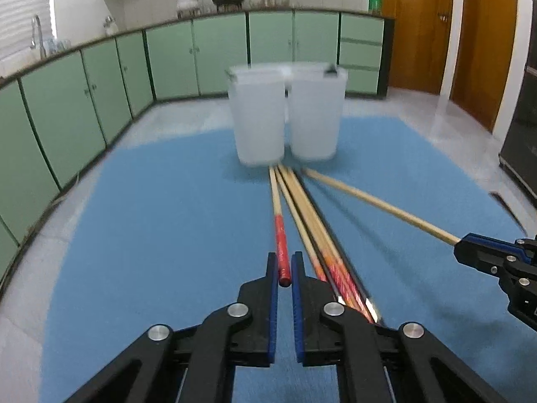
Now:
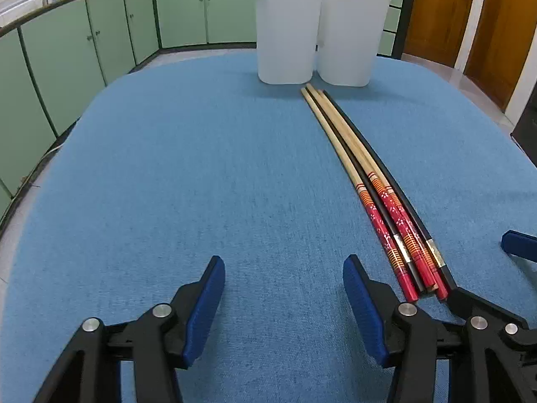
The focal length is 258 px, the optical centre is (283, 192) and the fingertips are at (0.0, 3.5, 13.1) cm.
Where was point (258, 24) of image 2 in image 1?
[233, 112]
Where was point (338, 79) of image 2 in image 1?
[306, 154]
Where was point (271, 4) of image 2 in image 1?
[242, 100]
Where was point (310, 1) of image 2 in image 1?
[275, 94]
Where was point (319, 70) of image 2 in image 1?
[291, 145]
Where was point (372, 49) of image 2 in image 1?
[334, 125]
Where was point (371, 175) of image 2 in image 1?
[324, 252]
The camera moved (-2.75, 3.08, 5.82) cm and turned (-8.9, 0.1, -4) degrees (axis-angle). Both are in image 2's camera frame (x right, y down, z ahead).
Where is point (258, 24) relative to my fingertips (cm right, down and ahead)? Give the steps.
Match in image 1: (233, 112)
Lens distortion: too large to triangulate
Depth by eye ≈ 22.7 cm
Right of the camera ≈ -2.6 cm
Down from the camera ≈ -17.6 cm
Offset = (right, down, depth) − fingertips = (-2.6, -17.6, 22.7) − (0.0, 3.5, 13.1) = (-2.6, -21.1, 9.6) cm
Is that point where the fingertips would close? no
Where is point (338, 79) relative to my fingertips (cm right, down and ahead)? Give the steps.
Match in image 1: (306, 154)
Lens distortion: too large to triangulate
Depth by eye ≈ 27.8 cm
Right of the camera ≈ 6.5 cm
Down from the camera ≈ -13.3 cm
Offset = (right, down, depth) − fingertips = (6.5, -13.3, 27.8) − (0.0, 3.5, 13.1) = (6.5, -16.8, 14.7) cm
Is that point where the fingertips would close? no
